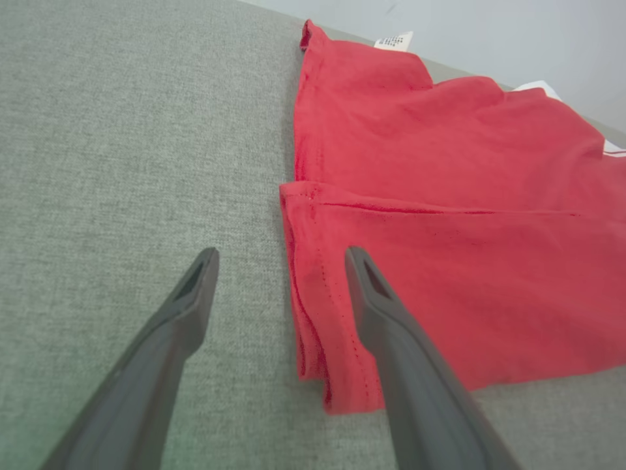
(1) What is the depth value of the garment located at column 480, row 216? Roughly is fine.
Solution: Its depth is about 18 cm.
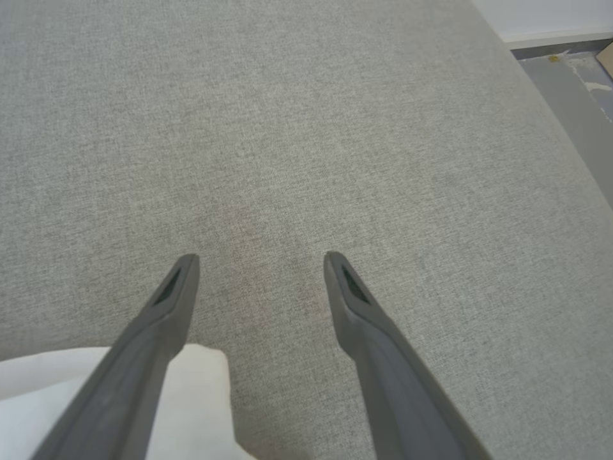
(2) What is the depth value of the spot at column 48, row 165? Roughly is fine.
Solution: Its depth is about 14 cm.
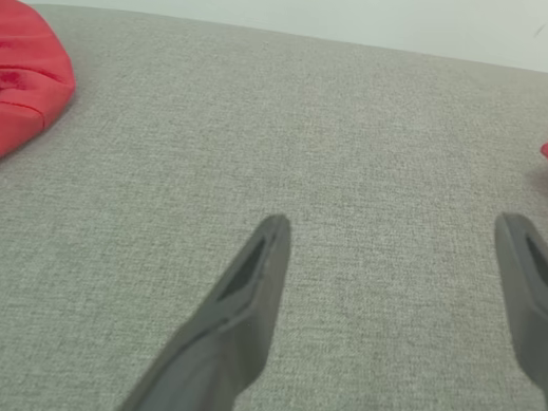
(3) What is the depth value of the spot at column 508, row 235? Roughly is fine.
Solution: Its depth is about 9 cm.
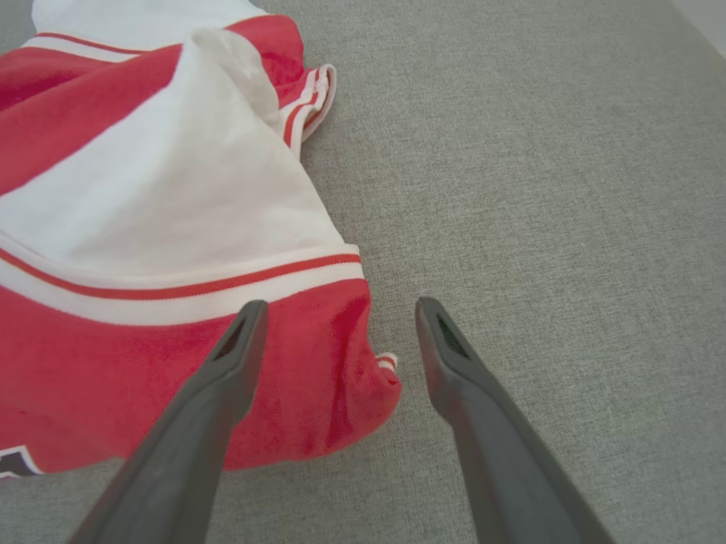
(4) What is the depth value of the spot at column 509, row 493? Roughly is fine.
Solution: Its depth is about 6 cm.
